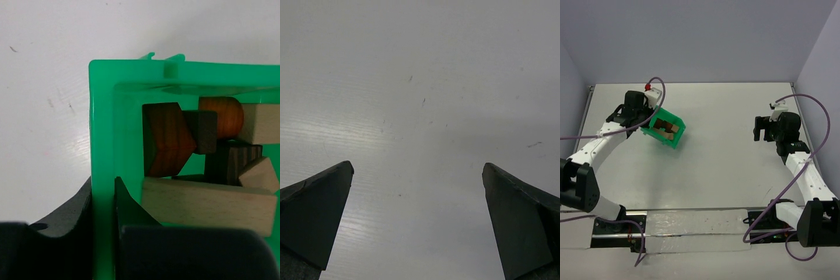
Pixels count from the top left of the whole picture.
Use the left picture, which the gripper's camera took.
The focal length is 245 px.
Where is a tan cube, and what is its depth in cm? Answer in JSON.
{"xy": [266, 122], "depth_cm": 17.5}
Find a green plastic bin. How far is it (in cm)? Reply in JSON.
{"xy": [103, 124], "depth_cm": 10.7}
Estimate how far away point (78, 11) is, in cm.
28.9
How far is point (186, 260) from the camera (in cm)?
3.2
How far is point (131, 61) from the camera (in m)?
0.10
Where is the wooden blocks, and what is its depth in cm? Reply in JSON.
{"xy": [207, 204], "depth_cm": 17.1}
